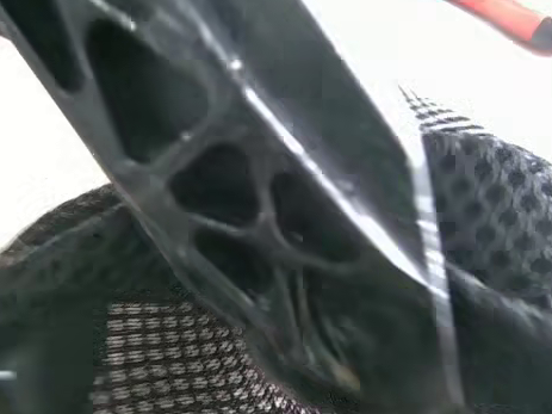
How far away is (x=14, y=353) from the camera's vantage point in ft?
0.198

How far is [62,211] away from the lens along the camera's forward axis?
0.226 ft

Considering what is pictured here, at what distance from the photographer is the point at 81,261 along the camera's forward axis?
6.6 cm

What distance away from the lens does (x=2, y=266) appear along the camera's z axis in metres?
0.064

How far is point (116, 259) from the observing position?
0.069 m

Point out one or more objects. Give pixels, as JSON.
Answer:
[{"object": "mesh", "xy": [509, 218]}]

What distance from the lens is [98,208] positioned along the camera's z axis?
69 mm
